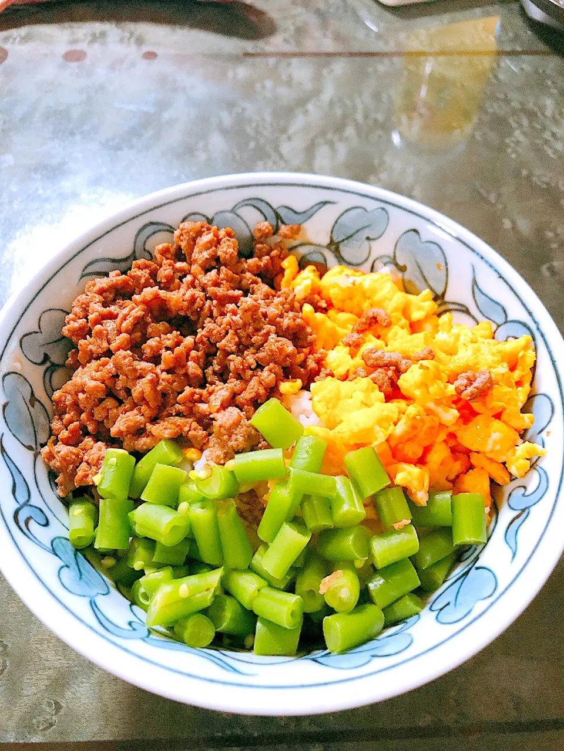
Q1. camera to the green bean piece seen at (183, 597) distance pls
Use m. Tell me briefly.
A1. Roughly 0.213 m.

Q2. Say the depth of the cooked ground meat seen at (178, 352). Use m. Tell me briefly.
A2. Somewhere near 0.250 m.

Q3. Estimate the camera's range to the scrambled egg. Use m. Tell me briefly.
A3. Close to 0.241 m.

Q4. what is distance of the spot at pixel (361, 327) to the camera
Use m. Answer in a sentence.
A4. I'd estimate 0.267 m.

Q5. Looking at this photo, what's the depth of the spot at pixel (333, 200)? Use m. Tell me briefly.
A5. Approximately 0.271 m.

